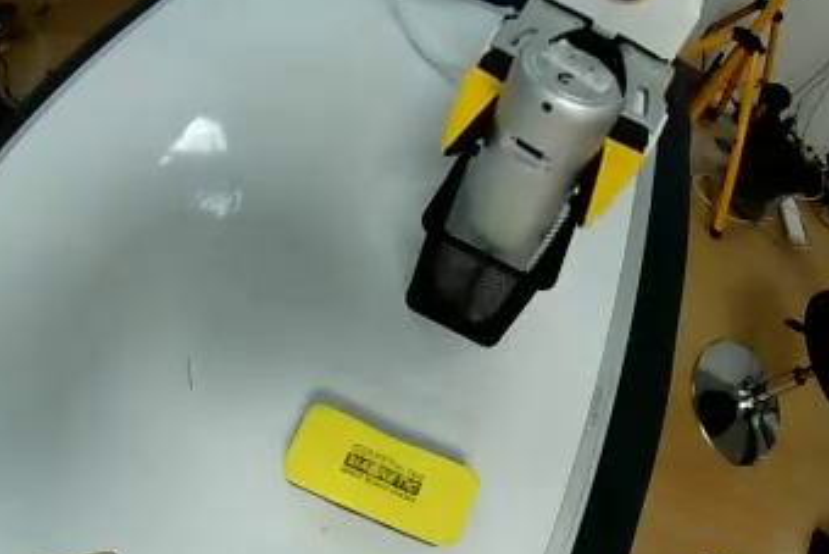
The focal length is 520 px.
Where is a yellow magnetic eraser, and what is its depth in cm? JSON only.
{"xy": [388, 479], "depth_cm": 28.3}
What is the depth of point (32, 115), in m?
0.37
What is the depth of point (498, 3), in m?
0.54
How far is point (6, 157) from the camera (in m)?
0.35
